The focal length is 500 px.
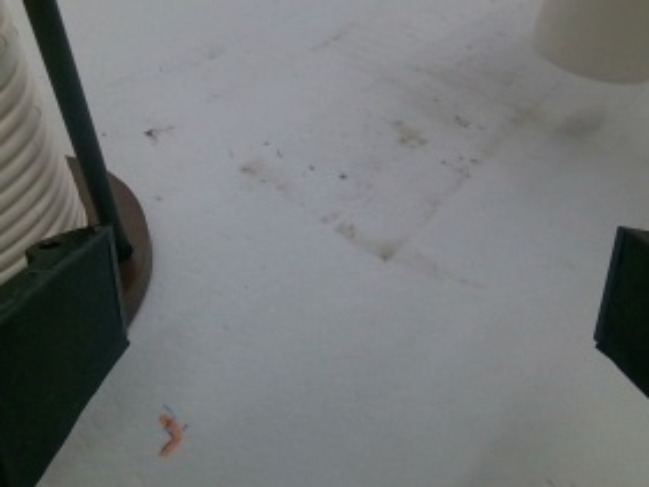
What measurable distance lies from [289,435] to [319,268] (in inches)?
2.33

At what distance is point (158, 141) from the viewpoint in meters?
0.22

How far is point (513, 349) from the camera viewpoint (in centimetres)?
15.9

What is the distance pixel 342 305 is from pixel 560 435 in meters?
0.07

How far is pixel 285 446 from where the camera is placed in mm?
133

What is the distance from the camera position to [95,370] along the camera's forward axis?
0.08m

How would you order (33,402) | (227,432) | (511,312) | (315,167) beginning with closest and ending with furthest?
(33,402)
(227,432)
(511,312)
(315,167)

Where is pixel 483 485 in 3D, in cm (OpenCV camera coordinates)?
(4.1, 6.3, 13.1)

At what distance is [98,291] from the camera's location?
83 mm

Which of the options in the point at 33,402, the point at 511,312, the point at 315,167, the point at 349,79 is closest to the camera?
the point at 33,402

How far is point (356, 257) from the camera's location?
0.18 metres

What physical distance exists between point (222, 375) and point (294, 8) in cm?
25.8

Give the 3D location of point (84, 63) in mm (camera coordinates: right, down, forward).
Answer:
(-126, -94, 258)

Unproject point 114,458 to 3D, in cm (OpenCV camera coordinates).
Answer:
(-5.4, 5.5, 12.8)

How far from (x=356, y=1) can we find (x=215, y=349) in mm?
273

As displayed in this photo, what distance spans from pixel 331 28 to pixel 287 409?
0.24m

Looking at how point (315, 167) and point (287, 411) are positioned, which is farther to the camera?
point (315, 167)

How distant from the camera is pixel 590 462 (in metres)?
0.14

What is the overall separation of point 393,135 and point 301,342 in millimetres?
119

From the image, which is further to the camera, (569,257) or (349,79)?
(349,79)

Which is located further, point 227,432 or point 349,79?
point 349,79

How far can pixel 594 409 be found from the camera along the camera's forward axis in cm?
14.8

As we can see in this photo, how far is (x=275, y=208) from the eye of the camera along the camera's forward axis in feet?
0.64
